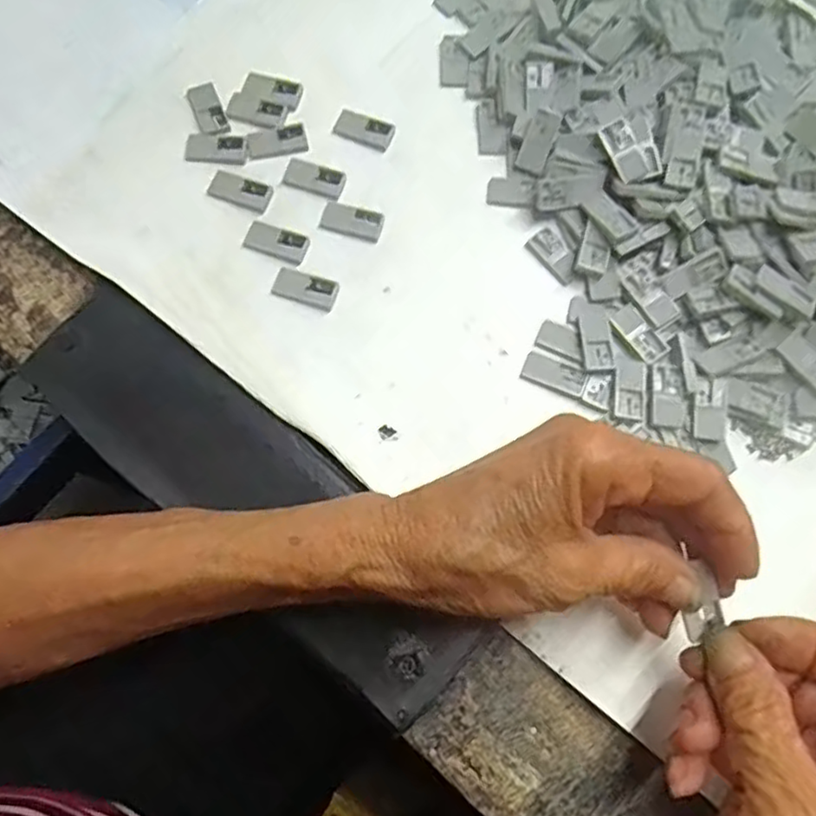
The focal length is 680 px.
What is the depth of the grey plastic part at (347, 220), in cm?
31.5
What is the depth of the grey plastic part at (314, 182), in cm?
31.9
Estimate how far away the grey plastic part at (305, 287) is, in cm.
30.2
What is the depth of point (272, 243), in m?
0.306
